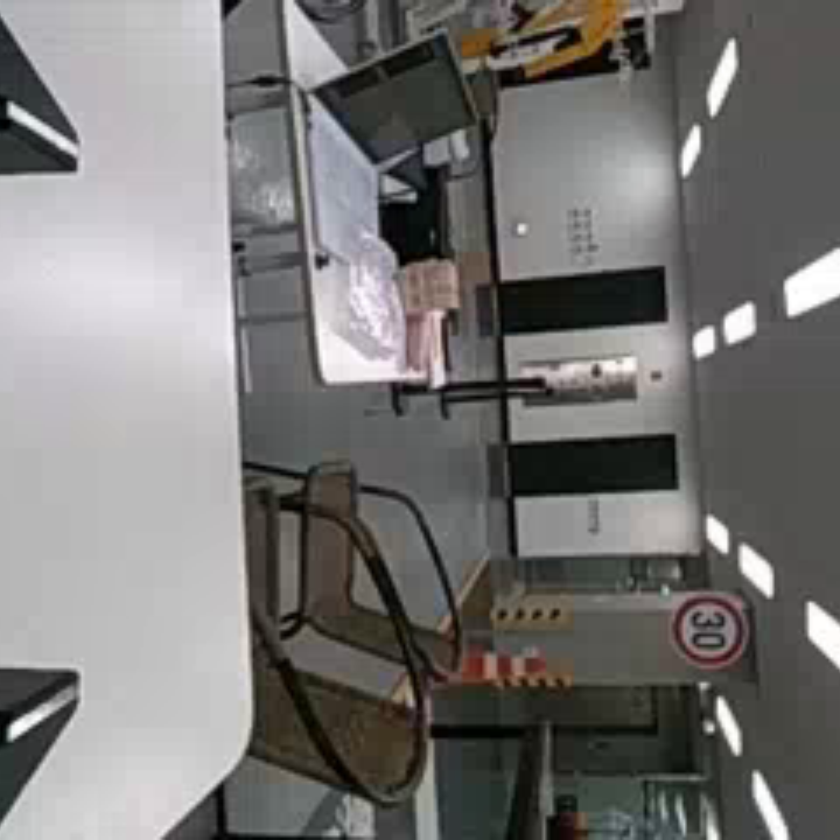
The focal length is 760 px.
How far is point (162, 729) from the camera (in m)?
0.49
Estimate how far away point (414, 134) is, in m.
1.43
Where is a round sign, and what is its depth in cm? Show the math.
Position in the image: (712, 624)
Endpoints: (710, 593), (710, 670)
Apparent size = 670 - 593 = 77 px
Actual size ≈ 47.1 cm
Depth = focal length × actual size / apparent size = 760 × 47.1 / 77 = 464.9 cm
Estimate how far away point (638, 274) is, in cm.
868.5
